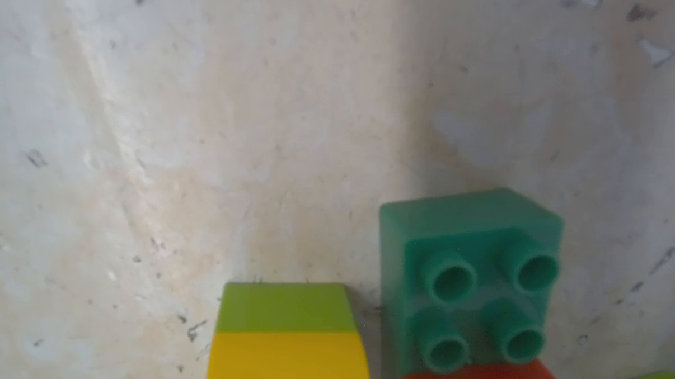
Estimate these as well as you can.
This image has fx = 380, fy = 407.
What's the end-to-end length of the green brick seen at [260, 308]? Round it. -> 1 inch
